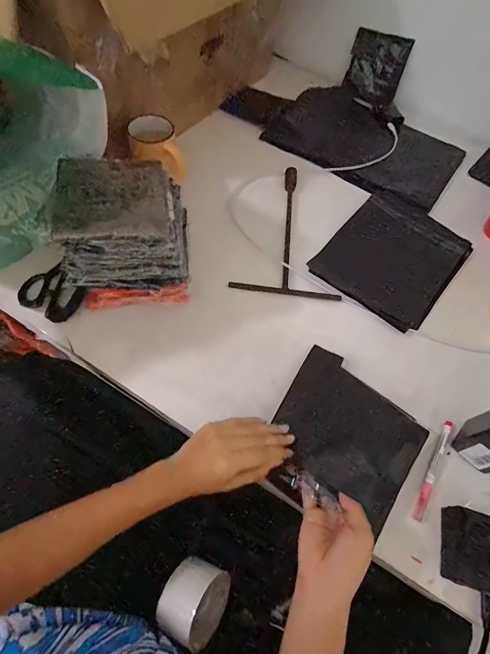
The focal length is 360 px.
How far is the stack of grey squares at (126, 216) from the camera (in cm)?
46.3
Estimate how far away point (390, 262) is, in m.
0.63
